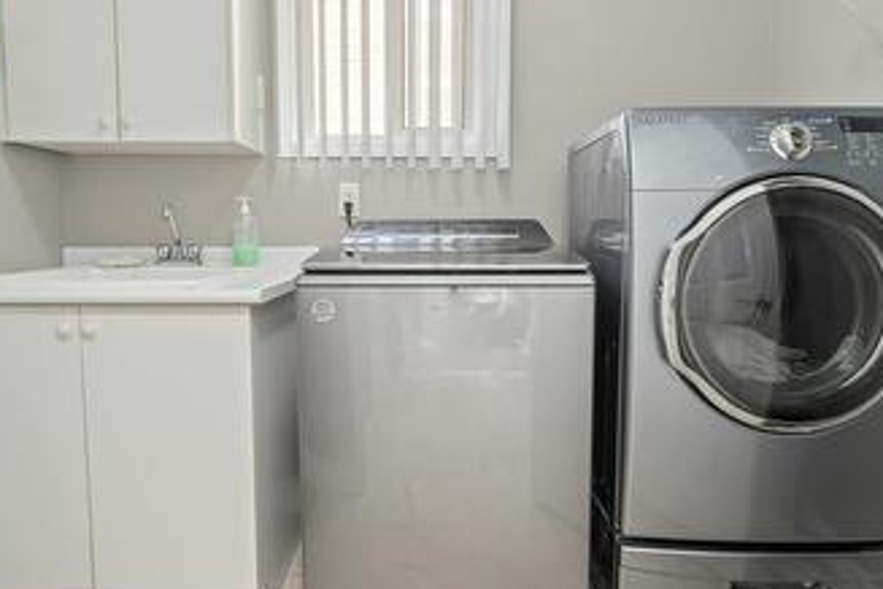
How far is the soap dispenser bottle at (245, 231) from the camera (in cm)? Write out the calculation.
Endpoints: (245, 195), (245, 266)
Actual span: about 25.0 cm
Apparent span = 266 - 195 = 71 px
Focal length: about 640 px
Distance from the camera = focal length * actual span / apparent span = 640 * 25.0 / 71 = 225.4 cm
